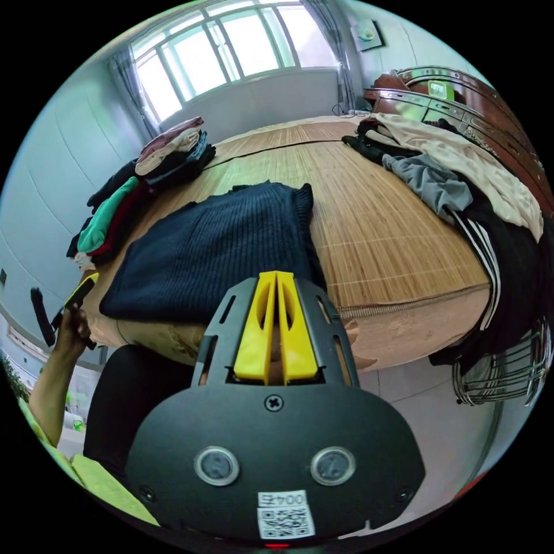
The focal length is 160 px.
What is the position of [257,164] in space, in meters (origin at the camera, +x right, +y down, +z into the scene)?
(-0.070, -0.387, 0.448)

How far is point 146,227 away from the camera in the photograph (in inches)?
17.46

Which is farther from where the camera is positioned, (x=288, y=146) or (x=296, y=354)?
(x=288, y=146)

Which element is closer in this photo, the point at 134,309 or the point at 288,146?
the point at 134,309

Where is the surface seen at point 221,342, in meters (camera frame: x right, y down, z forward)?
(-0.027, 0.028, 0.070)

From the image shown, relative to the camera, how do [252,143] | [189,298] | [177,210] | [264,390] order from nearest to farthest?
[264,390]
[189,298]
[177,210]
[252,143]

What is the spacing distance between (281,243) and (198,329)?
163mm

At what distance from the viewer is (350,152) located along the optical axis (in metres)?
0.380

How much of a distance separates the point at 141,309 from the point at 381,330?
362 millimetres

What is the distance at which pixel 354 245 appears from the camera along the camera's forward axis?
0.662 feet

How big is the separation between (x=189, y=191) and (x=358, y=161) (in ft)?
1.832

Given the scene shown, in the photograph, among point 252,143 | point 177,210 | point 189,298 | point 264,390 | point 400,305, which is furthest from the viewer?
point 252,143

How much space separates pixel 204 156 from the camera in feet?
1.869

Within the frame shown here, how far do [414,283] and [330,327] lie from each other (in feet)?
0.508

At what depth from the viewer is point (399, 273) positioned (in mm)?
164

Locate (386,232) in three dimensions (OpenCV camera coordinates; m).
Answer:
(0.157, -0.072, 0.199)

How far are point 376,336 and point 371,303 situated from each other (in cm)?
4.1

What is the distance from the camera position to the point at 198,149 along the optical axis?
1.697 feet

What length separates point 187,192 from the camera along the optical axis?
48.2 centimetres

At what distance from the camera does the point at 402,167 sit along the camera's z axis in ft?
0.784

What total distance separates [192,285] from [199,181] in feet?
1.707

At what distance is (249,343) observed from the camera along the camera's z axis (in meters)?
0.071

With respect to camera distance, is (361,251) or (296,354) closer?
(296,354)
